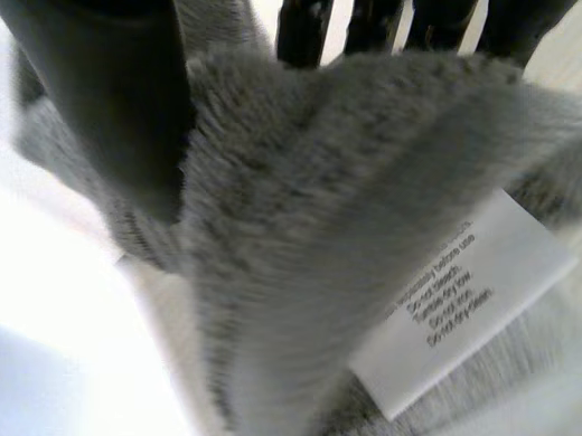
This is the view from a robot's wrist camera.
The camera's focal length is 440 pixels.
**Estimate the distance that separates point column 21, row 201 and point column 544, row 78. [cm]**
around 90.7 centimeters

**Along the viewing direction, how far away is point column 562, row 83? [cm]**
around 67.5 centimeters

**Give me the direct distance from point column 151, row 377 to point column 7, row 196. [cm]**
around 39.2 centimeters

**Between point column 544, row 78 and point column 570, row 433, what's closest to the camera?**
point column 570, row 433

